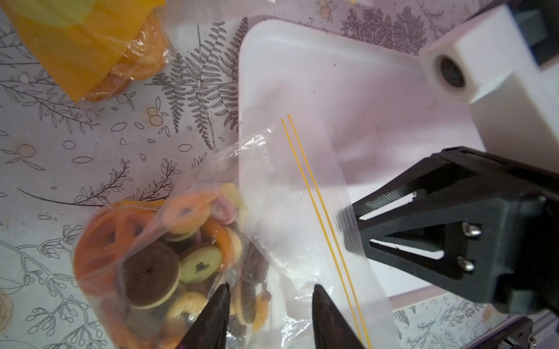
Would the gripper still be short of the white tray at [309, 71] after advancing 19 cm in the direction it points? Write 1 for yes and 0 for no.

0

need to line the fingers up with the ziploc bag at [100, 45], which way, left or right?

left

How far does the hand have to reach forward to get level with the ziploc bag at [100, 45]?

0.067 m

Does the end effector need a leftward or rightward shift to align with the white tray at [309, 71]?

right

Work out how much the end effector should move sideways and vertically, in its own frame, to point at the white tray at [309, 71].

0.034 m to the right, then 0.091 m up

